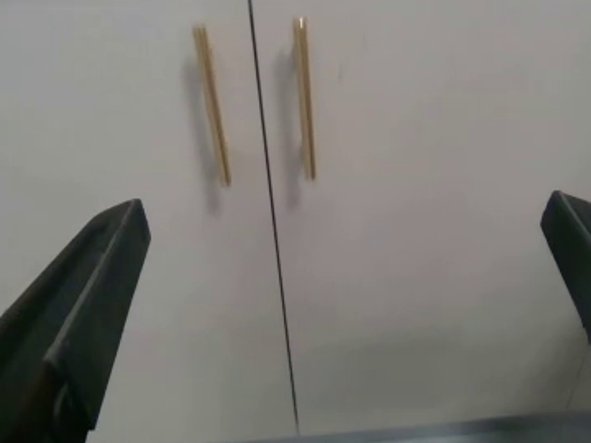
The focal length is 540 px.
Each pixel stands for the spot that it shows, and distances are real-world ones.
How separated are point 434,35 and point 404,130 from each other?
0.282ft

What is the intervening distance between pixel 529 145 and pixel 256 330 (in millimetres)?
354

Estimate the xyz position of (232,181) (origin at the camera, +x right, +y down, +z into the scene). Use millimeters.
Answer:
(-60, -38, 509)

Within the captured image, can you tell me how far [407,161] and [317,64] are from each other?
0.128 m

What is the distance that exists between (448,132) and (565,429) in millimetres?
605

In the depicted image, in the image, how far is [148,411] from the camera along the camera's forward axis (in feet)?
2.287

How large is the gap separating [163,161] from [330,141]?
15.3 cm

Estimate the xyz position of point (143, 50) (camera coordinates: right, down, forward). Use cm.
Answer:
(-12.1, -13.7, 43.5)

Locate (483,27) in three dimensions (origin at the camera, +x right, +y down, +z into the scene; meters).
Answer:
(0.153, -0.159, 0.439)

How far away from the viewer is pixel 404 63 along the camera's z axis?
17.84 inches

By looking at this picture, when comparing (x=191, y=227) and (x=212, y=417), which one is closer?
(x=191, y=227)

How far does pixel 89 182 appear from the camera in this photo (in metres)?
0.502

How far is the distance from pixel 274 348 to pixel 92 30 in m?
0.397

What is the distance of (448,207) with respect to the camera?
1.777ft

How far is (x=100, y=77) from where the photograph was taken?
44.6cm

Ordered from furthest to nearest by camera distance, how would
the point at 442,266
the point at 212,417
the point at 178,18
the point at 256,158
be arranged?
the point at 212,417
the point at 442,266
the point at 256,158
the point at 178,18

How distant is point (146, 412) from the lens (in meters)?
0.699

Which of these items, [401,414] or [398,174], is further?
[401,414]

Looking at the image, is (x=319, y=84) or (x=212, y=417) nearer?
(x=319, y=84)

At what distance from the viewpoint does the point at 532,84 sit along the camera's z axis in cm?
47.1

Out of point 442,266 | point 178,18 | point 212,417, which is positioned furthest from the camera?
point 212,417

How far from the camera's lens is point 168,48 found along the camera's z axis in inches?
17.13

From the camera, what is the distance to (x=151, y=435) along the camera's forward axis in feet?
2.382
